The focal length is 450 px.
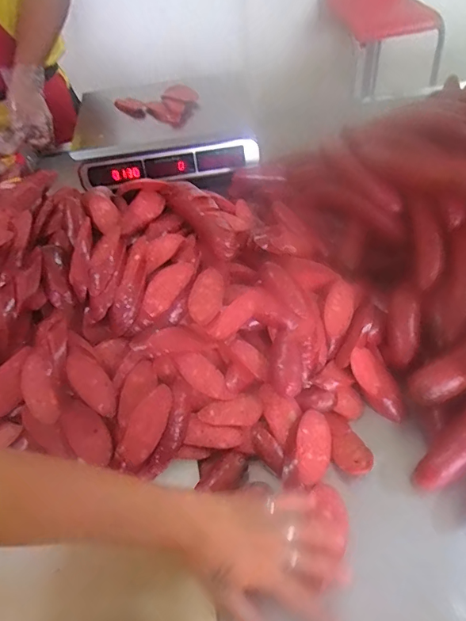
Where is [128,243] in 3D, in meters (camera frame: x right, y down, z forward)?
(-0.130, -0.084, 0.556)

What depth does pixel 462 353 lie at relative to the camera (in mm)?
482

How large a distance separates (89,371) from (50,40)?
950 mm

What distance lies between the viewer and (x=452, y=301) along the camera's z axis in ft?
1.737

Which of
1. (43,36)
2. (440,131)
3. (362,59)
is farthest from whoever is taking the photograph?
(362,59)

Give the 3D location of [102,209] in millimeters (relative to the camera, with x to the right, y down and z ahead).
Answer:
(-178, -138, 608)

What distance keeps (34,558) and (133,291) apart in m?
0.290

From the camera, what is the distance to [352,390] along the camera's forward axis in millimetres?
539

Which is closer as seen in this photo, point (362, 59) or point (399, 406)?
point (399, 406)

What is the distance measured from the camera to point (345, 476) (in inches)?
19.15

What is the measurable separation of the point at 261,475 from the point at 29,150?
96.4 centimetres

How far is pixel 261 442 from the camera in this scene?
1.619ft

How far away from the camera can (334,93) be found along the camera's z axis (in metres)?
2.206

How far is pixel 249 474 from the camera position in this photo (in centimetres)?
51.1

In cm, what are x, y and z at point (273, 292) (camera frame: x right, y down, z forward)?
(5.1, -2.2, 55.5)

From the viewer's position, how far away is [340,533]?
0.427 meters

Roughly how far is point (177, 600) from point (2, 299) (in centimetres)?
37.3

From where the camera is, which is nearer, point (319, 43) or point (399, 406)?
point (399, 406)

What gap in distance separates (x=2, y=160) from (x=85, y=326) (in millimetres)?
679

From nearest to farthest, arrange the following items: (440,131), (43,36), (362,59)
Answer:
(440,131), (43,36), (362,59)

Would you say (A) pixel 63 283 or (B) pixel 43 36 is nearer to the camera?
(A) pixel 63 283

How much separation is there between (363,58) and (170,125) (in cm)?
143.1

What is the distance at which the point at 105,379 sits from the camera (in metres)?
0.487
